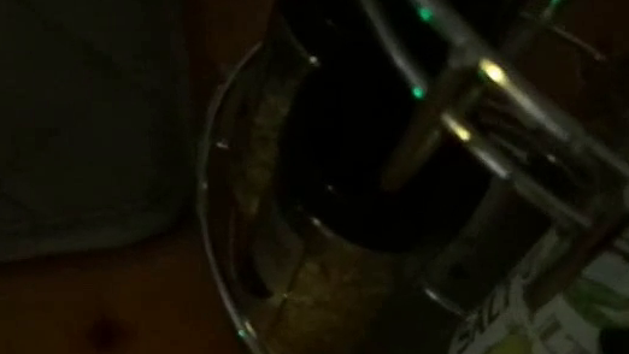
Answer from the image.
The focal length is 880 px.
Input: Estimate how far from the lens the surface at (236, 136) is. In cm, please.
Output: around 25.0 cm
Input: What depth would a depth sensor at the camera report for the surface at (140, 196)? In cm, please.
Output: around 28.3 cm
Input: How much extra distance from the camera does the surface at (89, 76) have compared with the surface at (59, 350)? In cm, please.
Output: around 4.3 cm
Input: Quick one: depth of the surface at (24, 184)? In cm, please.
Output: around 27.6 cm
